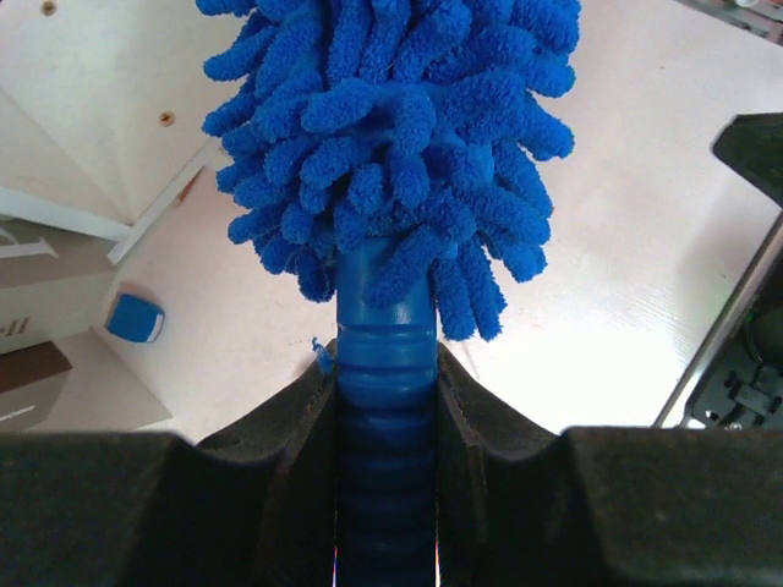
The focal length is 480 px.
Input: Does the width of the small blue block near (137, 318) exceed 3 cm?
(A) No
(B) Yes
Output: (B)
Input: What's the depth of the small blue block near (137, 318) in this frame?
(A) 82.3 cm
(B) 48.3 cm
Output: (B)
